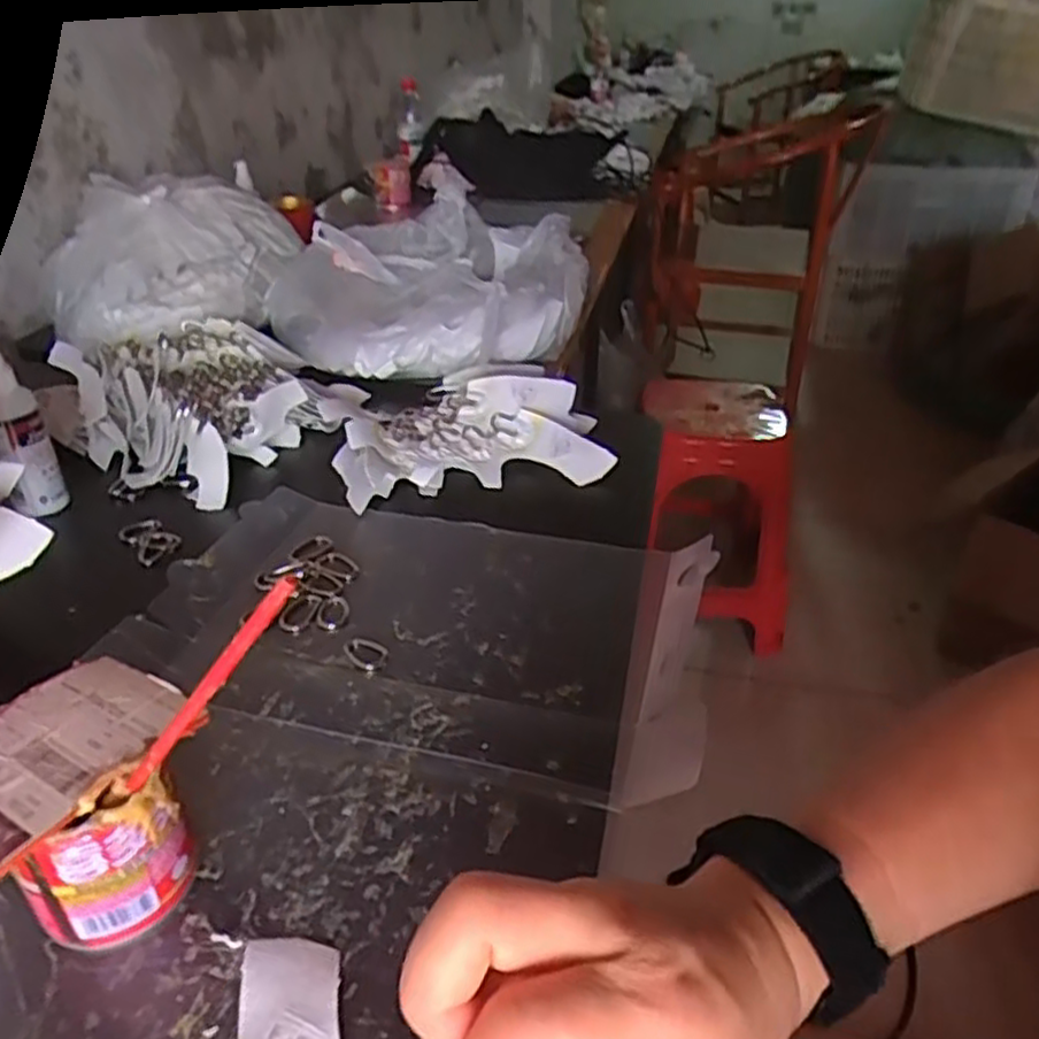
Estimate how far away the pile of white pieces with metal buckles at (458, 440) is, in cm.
67.8
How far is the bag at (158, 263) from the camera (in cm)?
83.8
